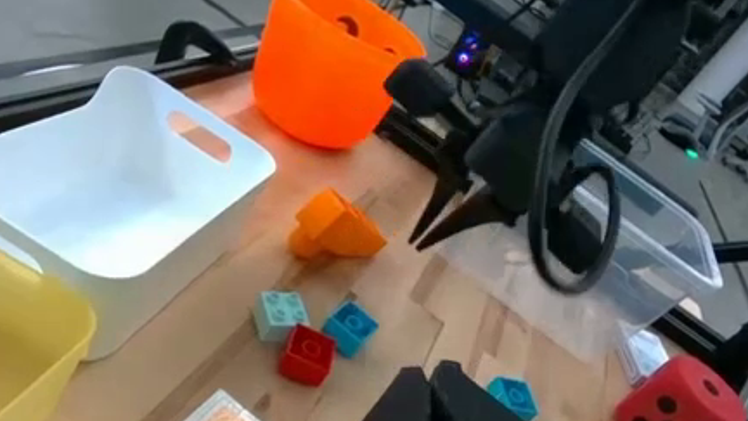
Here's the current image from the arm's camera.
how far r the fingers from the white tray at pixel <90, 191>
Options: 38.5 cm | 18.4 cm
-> 38.5 cm
